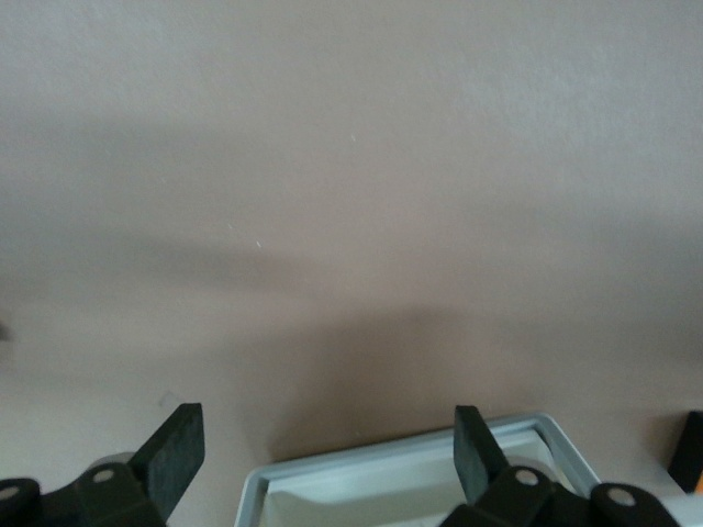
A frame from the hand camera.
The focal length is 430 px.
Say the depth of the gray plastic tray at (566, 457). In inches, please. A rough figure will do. ~13 inches
